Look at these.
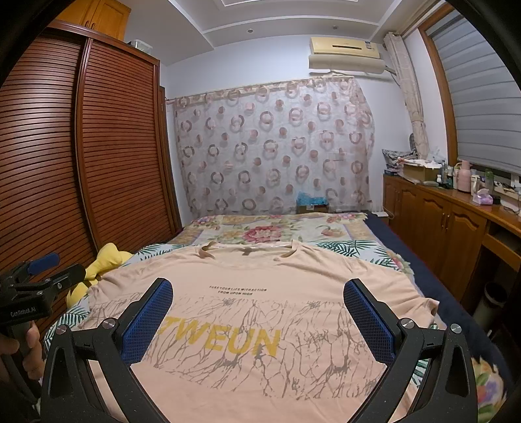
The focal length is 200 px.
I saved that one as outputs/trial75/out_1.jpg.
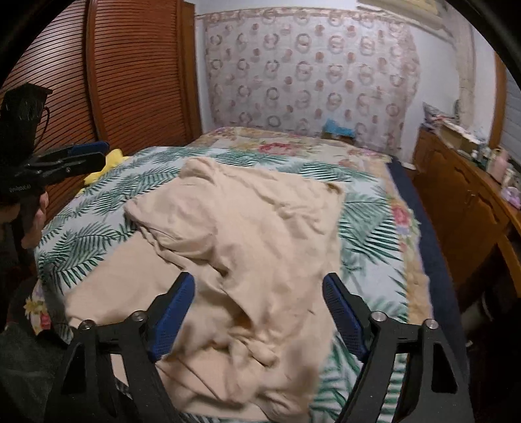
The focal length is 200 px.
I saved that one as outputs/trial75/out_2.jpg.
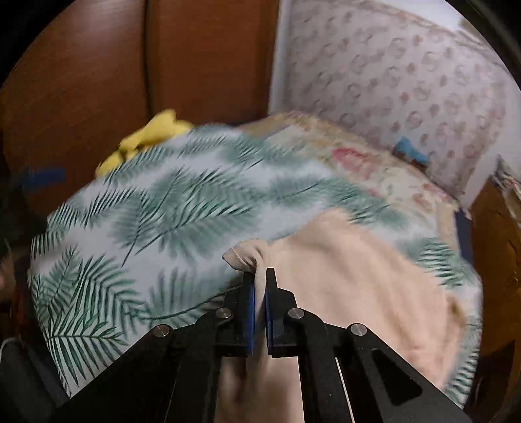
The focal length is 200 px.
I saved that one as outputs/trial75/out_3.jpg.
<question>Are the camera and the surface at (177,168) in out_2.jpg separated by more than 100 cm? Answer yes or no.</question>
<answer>no</answer>
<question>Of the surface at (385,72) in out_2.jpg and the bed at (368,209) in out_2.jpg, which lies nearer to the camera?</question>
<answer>bed at (368,209) in out_2.jpg</answer>
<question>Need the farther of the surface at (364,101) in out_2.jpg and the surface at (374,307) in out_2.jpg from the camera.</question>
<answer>surface at (364,101) in out_2.jpg</answer>
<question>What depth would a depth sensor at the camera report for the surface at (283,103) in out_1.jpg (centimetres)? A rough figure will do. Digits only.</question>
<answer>190</answer>
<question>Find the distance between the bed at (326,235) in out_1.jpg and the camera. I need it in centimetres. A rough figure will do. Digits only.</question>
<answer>114</answer>
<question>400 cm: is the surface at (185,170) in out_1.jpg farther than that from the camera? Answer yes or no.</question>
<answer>no</answer>
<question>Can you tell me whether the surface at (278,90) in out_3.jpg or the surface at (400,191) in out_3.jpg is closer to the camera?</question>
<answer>surface at (400,191) in out_3.jpg</answer>
